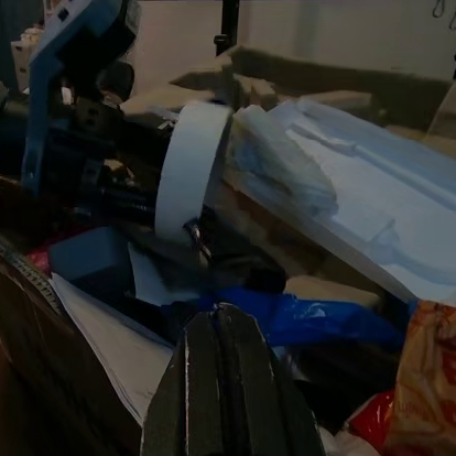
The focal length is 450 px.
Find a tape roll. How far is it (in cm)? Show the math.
Location: (193, 166)
Edges: (174, 241), (208, 104)
Size in the image = √((208 − 174)² + (241 − 104)²) = 141 px
Real size ≈ 7.4 cm
Distance = focal length × real size ÷ size in the image = 450 × 7.4 ÷ 141 = 23.6 cm
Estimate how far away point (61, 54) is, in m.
0.22
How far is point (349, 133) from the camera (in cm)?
32.3
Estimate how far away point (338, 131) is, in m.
0.33
